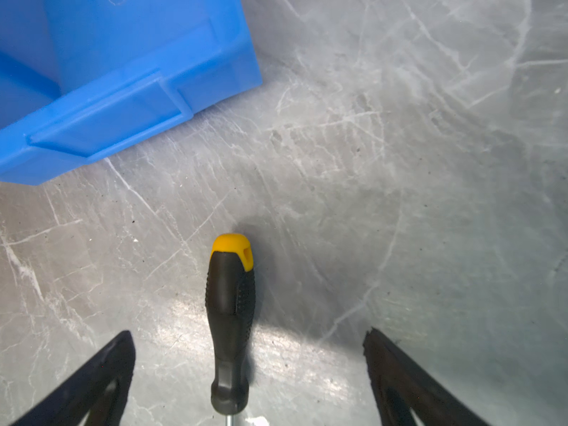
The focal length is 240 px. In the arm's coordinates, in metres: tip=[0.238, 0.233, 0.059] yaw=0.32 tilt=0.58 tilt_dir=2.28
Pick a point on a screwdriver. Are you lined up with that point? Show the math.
Screwdriver: pixel (230, 313)
Where the gripper would land: (266, 304)
Gap right in the image ≈ -0.014 m
Gap up in the image ≈ 0.002 m
Image right, in the arm's axes = (cos(yaw), sin(yaw)) = (cos(0.32), sin(0.32)) = (0.949, 0.315)
Image up, in the arm's axes = (-sin(yaw), cos(yaw)) = (-0.315, 0.949)
Move = gap right · image right + gap up · image up = -0.014 · (0.949, 0.315) + 0.002 · (-0.315, 0.949) = (-0.014, -0.003) m
Goal = tip + move = (0.238, 0.233) + (-0.014, -0.003) = (0.224, 0.230) m
Distance to move = √((-0.014)² + (-0.003)²) = 0.014 m
Lined up (within 0.02 m)? 0.014 < 0.02, so yes
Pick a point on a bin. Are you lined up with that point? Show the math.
Bin: pixel (137, 92)
Where the gripper would land: (266, 304)
Gap right in the image ≈ -0.050 m
Gap up in the image ≈ 0.099 m
Image right, in the arm's axes = (cos(yaw), sin(yaw)) = (cos(0.32), sin(0.32)) = (0.949, 0.315)
Image up, in the arm's axes = (-sin(yaw), cos(yaw)) = (-0.315, 0.949)
Move = gap right · image right + gap up · image up = -0.050 · (0.949, 0.315) + 0.099 · (-0.315, 0.949) = (-0.079, 0.078) m
Goal = tip + move = (0.238, 0.233) + (-0.079, 0.078) = (0.159, 0.311) m
Distance to move = √((-0.079)² + 0.078²) = 0.111 m
Lined up (within 0.02 m)? 0.111 ≥ 0.02, so no
